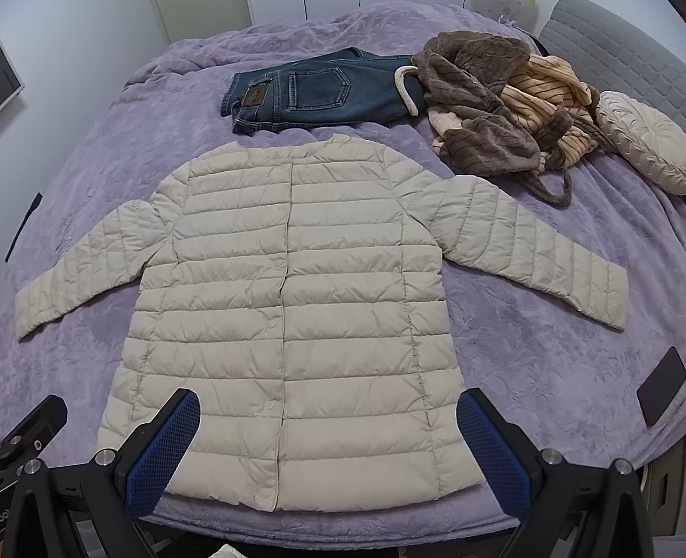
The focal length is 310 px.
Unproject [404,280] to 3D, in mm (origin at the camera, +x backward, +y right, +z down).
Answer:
(-353, 72, 1)

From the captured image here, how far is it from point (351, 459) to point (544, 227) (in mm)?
438

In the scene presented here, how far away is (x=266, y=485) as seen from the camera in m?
0.222

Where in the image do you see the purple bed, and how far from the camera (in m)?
(509, 354), 0.323 m

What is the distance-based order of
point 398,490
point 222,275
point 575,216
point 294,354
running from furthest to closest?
point 575,216 → point 222,275 → point 294,354 → point 398,490

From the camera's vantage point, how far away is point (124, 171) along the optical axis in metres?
0.513

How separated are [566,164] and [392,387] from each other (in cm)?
60.9

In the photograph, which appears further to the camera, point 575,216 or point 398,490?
point 575,216

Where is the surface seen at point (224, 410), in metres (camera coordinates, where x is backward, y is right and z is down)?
(-0.268, -0.119, 0.131)

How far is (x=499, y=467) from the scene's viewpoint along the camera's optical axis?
73 mm

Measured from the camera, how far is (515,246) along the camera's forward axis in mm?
380

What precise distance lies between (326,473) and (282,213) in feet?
1.066

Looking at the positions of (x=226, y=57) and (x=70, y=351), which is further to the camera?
(x=226, y=57)

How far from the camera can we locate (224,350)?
11.96 inches

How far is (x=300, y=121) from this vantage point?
0.542 m

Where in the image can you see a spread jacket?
[286, 324]

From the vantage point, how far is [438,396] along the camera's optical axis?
28.2 cm

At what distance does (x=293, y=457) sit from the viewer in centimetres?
23.9

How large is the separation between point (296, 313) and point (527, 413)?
0.984ft
